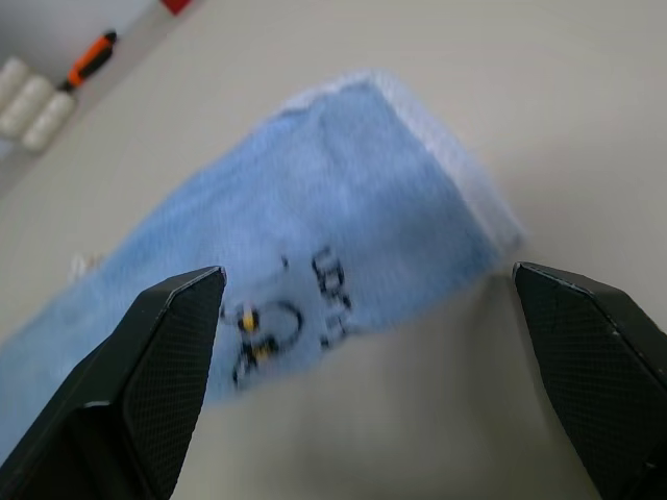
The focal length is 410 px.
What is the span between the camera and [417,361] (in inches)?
4.23

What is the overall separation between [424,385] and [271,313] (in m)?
0.054

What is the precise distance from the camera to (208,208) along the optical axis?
0.565ft

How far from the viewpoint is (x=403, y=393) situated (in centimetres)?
10.6

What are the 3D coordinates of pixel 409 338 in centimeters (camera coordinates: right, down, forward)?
(2.2, 2.4, 11.1)

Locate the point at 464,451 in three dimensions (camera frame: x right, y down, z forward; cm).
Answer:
(3.1, 4.5, 9.2)

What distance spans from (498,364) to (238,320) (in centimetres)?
8.3

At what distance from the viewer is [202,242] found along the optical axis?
16.7cm

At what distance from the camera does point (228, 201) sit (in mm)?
168

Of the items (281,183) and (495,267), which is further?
(281,183)

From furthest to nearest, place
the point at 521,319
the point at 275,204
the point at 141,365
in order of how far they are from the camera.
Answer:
the point at 275,204 > the point at 521,319 > the point at 141,365

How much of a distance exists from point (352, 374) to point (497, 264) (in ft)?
0.162

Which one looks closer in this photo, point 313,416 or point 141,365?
point 141,365

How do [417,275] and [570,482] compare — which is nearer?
[570,482]

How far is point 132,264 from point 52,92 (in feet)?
1.499

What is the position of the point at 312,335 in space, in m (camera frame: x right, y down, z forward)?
(-0.005, 0.026, 0.125)

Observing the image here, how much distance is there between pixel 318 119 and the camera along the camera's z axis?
16.1cm

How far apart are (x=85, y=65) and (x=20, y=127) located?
0.432ft

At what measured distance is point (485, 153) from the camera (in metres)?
0.121

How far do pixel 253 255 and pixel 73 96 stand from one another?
58.0cm

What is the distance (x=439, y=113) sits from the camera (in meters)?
0.138

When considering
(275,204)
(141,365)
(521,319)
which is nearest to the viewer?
(141,365)

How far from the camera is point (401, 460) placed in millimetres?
98
